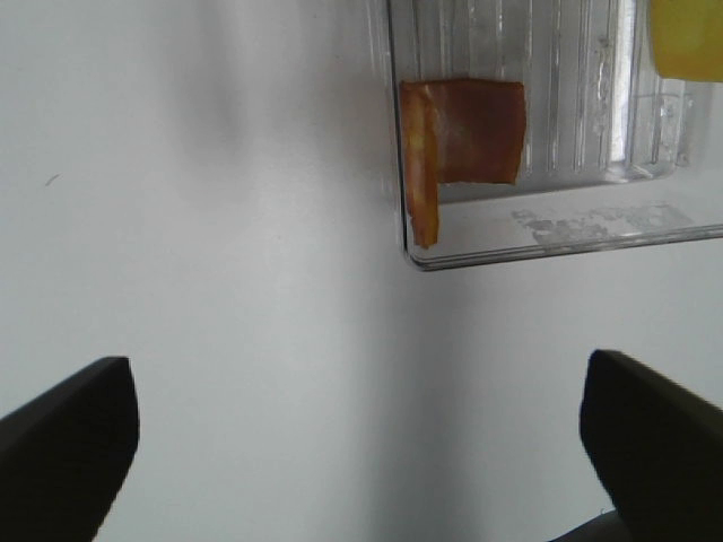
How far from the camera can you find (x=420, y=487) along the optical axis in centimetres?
30.3

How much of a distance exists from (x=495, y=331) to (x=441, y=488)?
9.9 cm

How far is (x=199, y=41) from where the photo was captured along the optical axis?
0.710 feet

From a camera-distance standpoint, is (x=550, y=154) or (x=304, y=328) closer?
(x=550, y=154)

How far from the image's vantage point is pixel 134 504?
0.295m

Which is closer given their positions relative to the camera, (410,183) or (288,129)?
(410,183)

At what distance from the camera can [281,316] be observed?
261 millimetres

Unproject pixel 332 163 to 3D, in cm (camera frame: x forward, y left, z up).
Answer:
(23.6, 1.1, 3.5)

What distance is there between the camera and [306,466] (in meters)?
0.294

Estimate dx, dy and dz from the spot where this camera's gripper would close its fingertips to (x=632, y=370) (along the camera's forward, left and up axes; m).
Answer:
(-0.015, -0.051, 0.008)

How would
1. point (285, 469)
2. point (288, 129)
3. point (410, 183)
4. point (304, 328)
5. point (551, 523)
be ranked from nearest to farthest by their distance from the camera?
point (410, 183)
point (288, 129)
point (304, 328)
point (285, 469)
point (551, 523)

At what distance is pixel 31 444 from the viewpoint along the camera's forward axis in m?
0.084

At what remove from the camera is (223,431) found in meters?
0.282

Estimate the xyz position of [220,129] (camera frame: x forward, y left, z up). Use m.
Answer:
(0.228, 0.057, 0.048)

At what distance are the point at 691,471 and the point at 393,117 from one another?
0.172m

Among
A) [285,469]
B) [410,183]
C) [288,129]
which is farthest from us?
[285,469]

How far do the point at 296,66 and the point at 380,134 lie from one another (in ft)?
0.142

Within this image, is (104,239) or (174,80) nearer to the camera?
(174,80)

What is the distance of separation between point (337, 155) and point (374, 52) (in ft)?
0.143

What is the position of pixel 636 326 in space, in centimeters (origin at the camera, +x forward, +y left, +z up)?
(27.5, -13.6, -4.0)

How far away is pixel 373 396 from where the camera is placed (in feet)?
0.919

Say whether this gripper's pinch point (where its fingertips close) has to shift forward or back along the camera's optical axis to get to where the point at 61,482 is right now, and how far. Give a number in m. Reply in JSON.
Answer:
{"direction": "back", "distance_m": 0.028}

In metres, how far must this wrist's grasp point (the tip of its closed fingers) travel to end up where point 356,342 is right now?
0.148

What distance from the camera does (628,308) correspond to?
10.67 inches

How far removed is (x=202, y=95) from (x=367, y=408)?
168 mm

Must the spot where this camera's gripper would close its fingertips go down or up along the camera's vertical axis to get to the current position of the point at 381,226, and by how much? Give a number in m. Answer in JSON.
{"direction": "up", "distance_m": 0.040}
